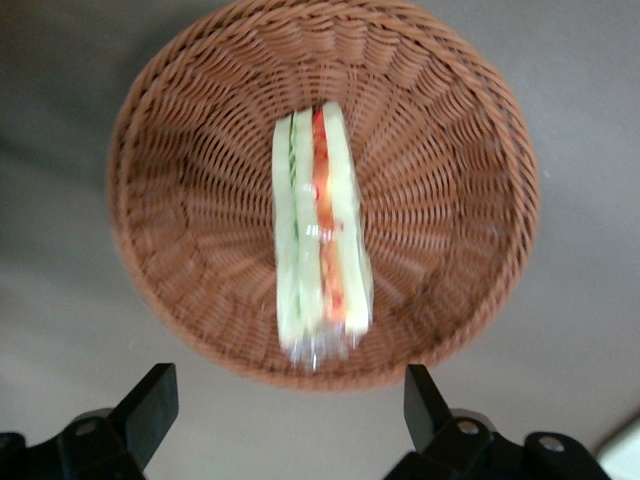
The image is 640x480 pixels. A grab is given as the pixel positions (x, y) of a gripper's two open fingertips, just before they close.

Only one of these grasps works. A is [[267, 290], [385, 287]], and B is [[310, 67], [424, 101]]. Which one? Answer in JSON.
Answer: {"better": "A", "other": "misses"}

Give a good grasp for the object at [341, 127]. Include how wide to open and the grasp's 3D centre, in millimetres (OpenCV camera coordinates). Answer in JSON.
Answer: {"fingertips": [[249, 260], [397, 256]], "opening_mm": 87, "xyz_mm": [0, 8, 227]}

